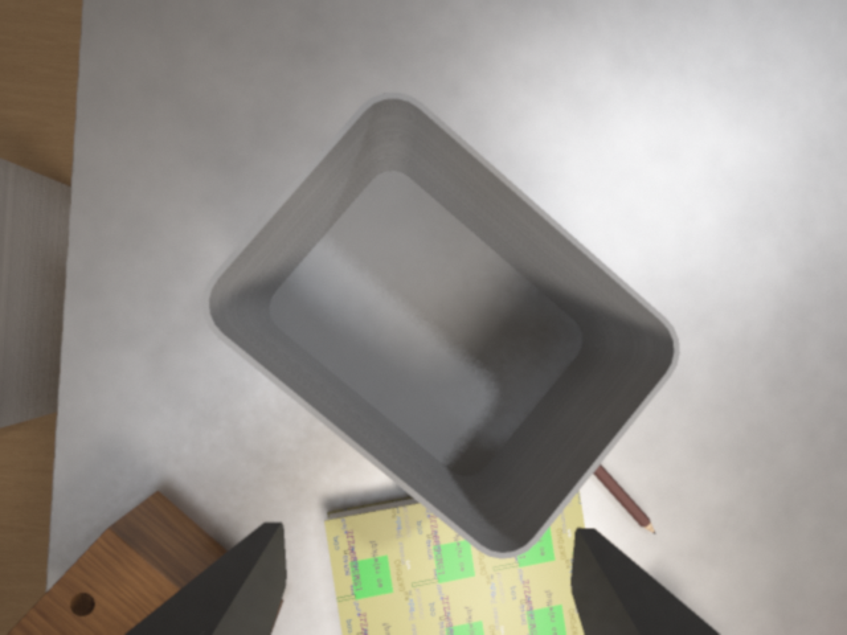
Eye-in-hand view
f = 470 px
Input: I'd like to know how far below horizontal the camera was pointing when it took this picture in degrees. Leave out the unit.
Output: 86
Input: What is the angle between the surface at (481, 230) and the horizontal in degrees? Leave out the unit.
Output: 89
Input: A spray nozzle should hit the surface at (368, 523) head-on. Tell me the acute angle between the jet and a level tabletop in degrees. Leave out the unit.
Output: 90
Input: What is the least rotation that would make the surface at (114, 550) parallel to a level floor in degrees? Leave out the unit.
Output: 0
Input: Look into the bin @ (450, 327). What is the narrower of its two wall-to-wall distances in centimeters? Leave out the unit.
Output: 13.7
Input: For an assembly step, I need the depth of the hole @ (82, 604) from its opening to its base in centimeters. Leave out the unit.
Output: 1.2
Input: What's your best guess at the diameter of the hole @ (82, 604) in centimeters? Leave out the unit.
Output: 1.3
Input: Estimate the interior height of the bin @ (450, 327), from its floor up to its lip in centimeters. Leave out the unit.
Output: 10.8
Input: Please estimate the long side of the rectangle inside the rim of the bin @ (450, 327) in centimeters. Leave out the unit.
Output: 19.0
